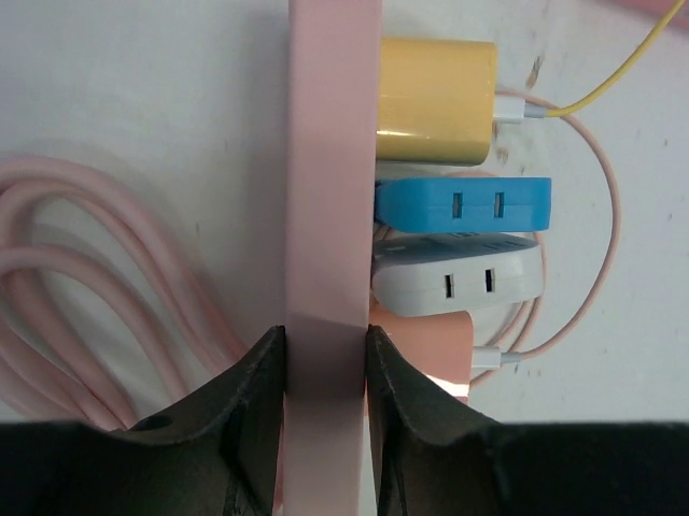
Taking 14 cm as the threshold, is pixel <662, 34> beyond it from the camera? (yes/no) yes
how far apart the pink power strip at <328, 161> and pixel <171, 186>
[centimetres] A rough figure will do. Estimated: 7 cm.
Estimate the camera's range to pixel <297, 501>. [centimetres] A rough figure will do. Somewhere near 14 cm.
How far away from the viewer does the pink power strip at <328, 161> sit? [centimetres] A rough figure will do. I'd say 12 cm.
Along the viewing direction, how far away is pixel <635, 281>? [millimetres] Roughly 255 mm.
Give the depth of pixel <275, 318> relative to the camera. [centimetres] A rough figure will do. That's 18 cm.
